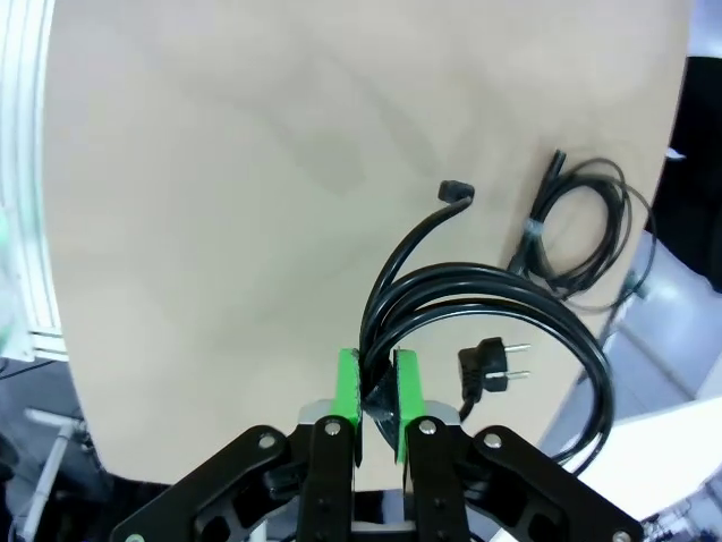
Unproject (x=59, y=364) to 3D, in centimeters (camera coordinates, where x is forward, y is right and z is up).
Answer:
(133.9, -123.2, -37.4)

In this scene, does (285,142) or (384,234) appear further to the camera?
(384,234)

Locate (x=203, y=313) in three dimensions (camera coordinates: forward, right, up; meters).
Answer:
(0.339, -0.136, -0.036)

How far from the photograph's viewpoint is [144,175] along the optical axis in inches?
11.02

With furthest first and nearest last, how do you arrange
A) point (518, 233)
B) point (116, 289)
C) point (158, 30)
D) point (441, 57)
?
point (518, 233), point (116, 289), point (441, 57), point (158, 30)

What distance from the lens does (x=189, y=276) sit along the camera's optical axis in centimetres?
32.2

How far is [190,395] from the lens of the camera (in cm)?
37.5

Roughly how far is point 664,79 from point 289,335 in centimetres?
45.6

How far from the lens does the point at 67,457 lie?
4.552 feet

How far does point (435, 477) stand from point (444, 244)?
0.918 feet

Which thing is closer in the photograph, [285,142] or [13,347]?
[285,142]

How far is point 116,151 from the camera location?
267 mm

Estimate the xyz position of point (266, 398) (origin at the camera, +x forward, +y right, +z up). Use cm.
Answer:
(39.1, -9.4, -12.6)

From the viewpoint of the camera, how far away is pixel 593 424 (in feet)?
0.513

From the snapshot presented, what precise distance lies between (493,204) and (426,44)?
145 mm

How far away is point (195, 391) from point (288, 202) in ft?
0.694

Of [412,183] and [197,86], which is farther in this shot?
[412,183]

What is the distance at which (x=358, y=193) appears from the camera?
0.317m

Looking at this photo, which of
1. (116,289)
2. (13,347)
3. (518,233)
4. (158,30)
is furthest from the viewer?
(13,347)

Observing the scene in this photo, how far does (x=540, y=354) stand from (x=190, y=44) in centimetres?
45.0

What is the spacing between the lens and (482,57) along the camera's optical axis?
28.3cm

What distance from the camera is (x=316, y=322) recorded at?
36.1 cm

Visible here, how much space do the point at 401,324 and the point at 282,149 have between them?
0.653 ft
